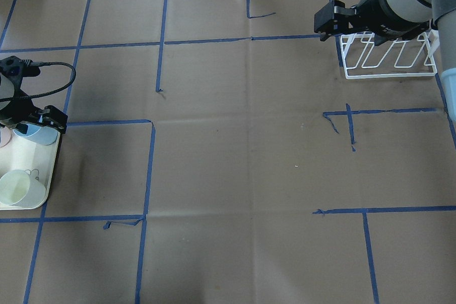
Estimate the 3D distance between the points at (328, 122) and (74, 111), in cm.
65.3
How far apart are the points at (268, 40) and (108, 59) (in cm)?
45.0
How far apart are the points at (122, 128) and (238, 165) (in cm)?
31.3
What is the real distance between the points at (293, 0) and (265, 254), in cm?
70.5
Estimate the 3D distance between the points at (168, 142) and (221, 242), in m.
0.273
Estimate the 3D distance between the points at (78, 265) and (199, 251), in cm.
26.4
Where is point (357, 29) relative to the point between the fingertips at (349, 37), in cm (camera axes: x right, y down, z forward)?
-1.6, 0.9, -8.6
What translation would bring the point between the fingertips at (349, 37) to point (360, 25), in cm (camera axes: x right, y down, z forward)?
-1.2, 0.5, -8.8
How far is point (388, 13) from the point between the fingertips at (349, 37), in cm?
16.2
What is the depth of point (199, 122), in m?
0.884
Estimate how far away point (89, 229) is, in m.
0.794
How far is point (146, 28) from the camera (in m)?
1.025
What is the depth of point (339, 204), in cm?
78.4
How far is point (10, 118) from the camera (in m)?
0.678
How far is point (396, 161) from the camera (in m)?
0.820
